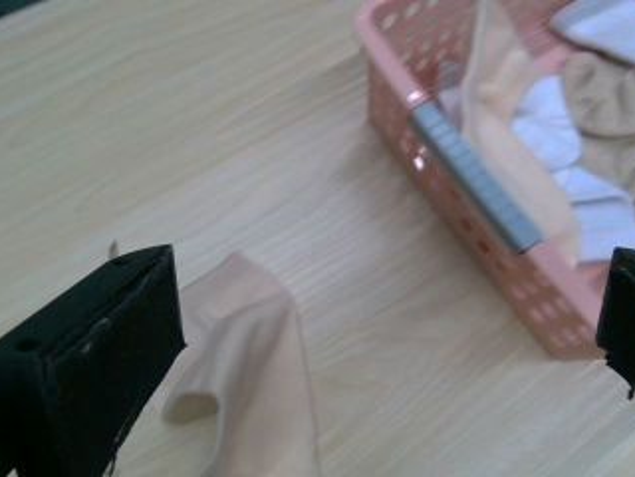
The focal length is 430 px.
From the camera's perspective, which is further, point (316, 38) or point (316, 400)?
point (316, 38)

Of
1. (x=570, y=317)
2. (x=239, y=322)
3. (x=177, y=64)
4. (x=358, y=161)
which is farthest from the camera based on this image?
(x=177, y=64)

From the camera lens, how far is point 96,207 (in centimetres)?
27.7

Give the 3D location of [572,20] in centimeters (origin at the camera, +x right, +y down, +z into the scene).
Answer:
(18.3, -15.6, 29.4)

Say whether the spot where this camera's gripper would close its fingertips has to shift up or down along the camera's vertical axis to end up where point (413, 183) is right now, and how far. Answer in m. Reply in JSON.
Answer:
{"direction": "up", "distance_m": 0.042}

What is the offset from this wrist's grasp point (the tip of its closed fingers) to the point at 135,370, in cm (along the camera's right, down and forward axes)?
(-5.0, 1.5, -3.5)

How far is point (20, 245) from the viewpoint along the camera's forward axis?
27.1 centimetres

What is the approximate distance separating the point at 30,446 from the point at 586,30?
1.200ft

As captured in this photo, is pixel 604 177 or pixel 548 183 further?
pixel 604 177

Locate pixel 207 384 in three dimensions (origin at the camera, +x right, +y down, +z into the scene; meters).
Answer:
(-0.058, 0.078, 0.236)

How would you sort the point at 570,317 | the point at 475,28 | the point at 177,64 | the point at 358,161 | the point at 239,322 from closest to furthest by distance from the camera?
the point at 570,317
the point at 475,28
the point at 239,322
the point at 358,161
the point at 177,64

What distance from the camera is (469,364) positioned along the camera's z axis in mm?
229

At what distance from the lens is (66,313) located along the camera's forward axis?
6.8cm

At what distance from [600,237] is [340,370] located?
6.45 inches

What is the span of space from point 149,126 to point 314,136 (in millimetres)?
110

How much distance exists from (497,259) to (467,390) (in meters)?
0.072

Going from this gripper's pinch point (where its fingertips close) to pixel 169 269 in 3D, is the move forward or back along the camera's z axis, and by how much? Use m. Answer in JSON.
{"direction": "back", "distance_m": 0.023}

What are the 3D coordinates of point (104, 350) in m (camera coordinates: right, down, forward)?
(-0.033, 0.017, 0.069)

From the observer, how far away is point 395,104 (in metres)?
0.234

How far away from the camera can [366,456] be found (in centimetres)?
21.8

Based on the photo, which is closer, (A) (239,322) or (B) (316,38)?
(A) (239,322)

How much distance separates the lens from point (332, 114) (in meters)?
0.291

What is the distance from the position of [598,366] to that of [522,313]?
0.051 m

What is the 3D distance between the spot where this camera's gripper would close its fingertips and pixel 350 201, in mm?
158

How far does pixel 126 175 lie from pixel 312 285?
140mm

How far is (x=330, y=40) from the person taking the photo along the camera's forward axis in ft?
1.031

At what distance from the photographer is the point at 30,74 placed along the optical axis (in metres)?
0.318
